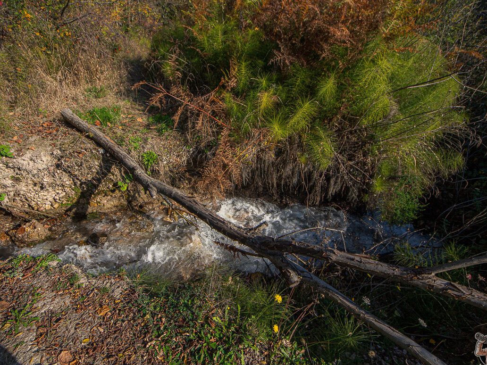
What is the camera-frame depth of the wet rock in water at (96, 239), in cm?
385.2
